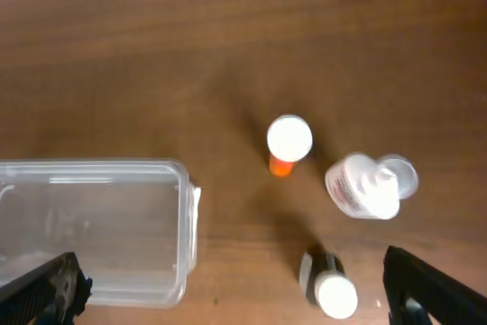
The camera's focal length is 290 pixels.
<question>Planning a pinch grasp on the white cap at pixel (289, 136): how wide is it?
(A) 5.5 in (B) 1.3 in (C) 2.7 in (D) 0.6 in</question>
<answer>B</answer>
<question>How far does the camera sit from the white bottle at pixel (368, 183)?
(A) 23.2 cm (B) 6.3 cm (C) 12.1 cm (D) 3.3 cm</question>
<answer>A</answer>
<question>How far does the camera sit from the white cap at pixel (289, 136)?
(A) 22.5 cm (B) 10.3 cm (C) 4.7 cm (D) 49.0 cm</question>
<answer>A</answer>
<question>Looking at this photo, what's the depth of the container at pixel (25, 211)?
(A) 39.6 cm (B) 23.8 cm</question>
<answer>A</answer>
